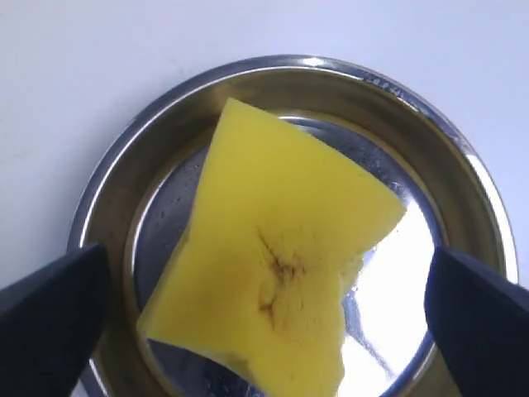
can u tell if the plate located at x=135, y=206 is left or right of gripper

That's left.

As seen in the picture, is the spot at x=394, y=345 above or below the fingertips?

In the picture, the spot at x=394, y=345 is below the fingertips.

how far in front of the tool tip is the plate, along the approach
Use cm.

It's 11.4 centimetres.

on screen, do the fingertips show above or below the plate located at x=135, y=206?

The fingertips appear below the plate located at x=135, y=206 in the 2D image.

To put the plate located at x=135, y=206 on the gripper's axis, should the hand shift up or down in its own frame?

Shift down.

